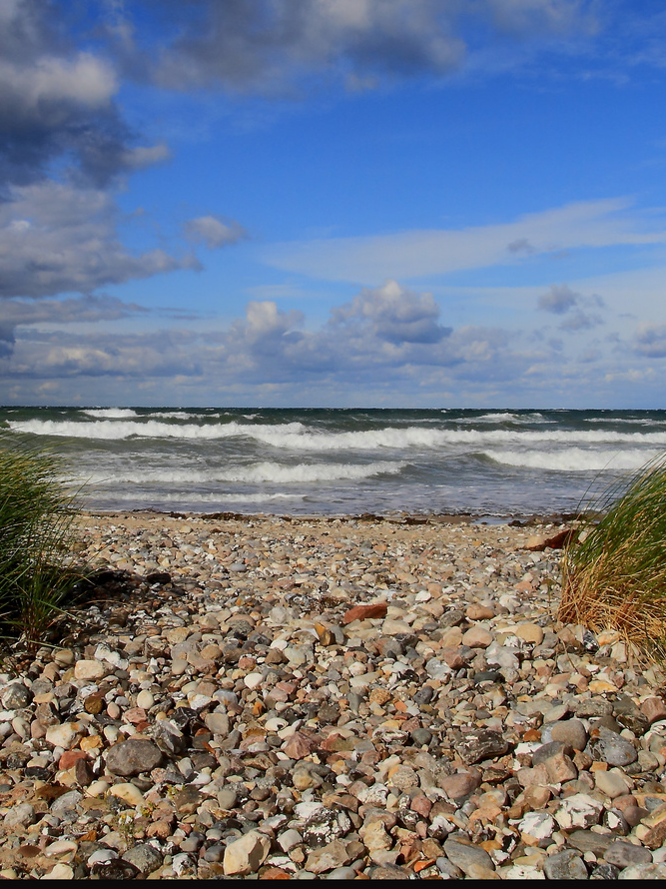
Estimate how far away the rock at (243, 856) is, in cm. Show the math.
Opposite edges: (223, 852), (269, 852)
Actual size ≈ 17.9 cm
Size in pixels = 269 - 223 = 46 px
Focal length ≈ 800 px
Depth = focal length × actual size / size in pixels = 800 × 17.9 / 46 = 311.3 cm
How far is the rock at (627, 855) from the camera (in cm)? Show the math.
Opposite edges: (605, 850), (651, 863)
Actual size ≈ 18.5 cm
Size in pixels = √((651 - 605)² + (863 - 850)²) = 48 px
Depth = focal length × actual size / size in pixels = 800 × 18.5 / 48 = 308.3 cm
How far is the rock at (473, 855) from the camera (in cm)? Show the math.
Opposite edges: (448, 838), (493, 878)
Actual size ≈ 23.8 cm
Size in pixels = √((493 - 448)² + (878 - 838)²) = 60 px
Depth = focal length × actual size / size in pixels = 800 × 23.8 / 60 = 317.3 cm
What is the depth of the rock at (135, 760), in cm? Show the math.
Opposite edges: (104, 769), (162, 750)
Actual size ≈ 29.6 cm
Size in pixels = √((162 - 104)² + (769 - 750)²) = 61 px
Depth = focal length × actual size / size in pixels = 800 × 29.6 / 61 = 388.2 cm
